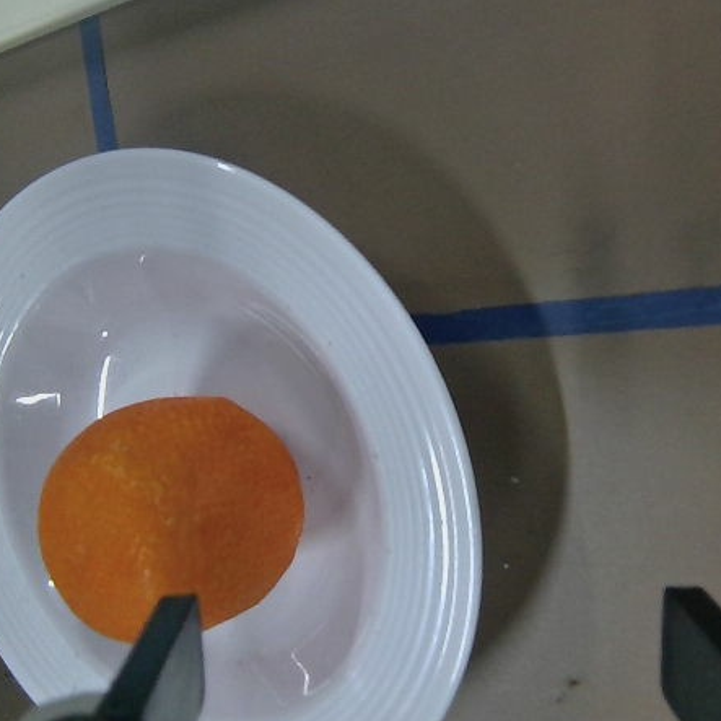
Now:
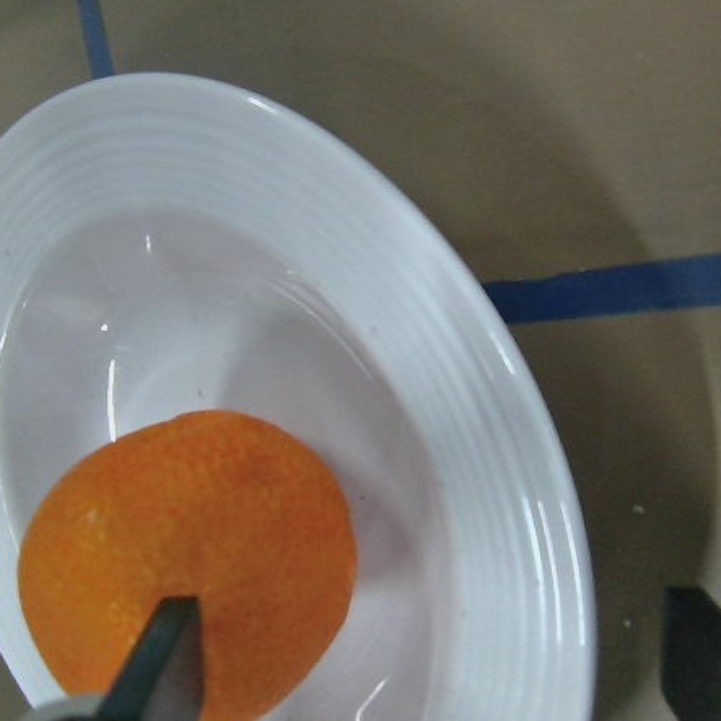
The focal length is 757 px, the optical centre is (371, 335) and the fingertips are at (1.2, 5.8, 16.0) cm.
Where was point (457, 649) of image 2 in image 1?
[383, 582]
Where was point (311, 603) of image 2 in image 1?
[270, 532]
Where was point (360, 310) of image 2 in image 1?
[320, 328]
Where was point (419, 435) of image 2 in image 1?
[360, 422]
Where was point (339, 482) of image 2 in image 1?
[293, 457]
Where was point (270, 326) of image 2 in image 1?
[240, 338]
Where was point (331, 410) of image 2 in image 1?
[287, 405]
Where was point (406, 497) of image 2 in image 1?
[343, 469]
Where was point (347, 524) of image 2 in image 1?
[298, 486]
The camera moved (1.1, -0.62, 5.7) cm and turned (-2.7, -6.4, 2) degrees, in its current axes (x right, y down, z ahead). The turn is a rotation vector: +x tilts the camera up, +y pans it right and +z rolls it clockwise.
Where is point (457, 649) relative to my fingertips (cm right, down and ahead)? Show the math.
Same point in image 1: (383, 582)
Lens distortion: small
Corrected for the turn = (383, 582) rotated by (2.7, 6.4, -2) degrees = (475, 543)
Disparity in y = 543 − 649 = -106 px
Pixels from centre = 543 − 335 = 208 px
Depth = (focal length × move down − pixels from centre × move ahead) ÷ disparity = (757 × (-0.62) − 208 × 5.7) ÷ (-106) = (-469.34 − 1185.6) ÷ (-106) = -1654.94 ÷ (-106) = 15.6 cm
Right of the camera = (x − centre x) × depth ÷ focal length = (457 − 371) × 15.6 ÷ 757 = 1.8 cm
Down from the camera = (y − centre y) × depth ÷ focal length = (649 − 335) × 15.6 ÷ 757 = 6.5 cm
Offset = (right, down, depth) − fingertips = (1.8, 6.5, 15.6) − (1.2, 5.8, 16.0) = (0.6, 0.7, -0.4) cm
Between the fingers? yes
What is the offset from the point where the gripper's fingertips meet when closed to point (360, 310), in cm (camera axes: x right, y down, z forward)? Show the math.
Same point in image 1: (320, 328)
Lens distortion: small
Corrected for the turn = (320, 328) rotated by (2.7, 6.4, -2) degrees = (404, 293)
Disparity in x = 404 − 360 = 44 px
Pixels from centre = 404 − 371 = 33 px
Depth = (focal length × move right − pixels from centre × move ahead) ÷ disparity = (757 × 1.1 − 33 × 5.7) ÷ 44 = (832.7 − 188.1) ÷ 44 = 644.6 ÷ 44 = 14.7 cm
Right of the camera = (x − centre x) × depth ÷ focal length = (360 − 371) × 14.7 ÷ 757 = -0.2 cm
Down from the camera = (y − centre y) × depth ÷ focal length = (310 − 335) × 14.7 ÷ 757 = -0.5 cm
Offset = (right, down, depth) − fingertips = (-0.2, -0.5, 14.7) − (1.2, 5.8, 16.0) = (-1.4, -6.3, -1.3) cm
Between the fingers? no
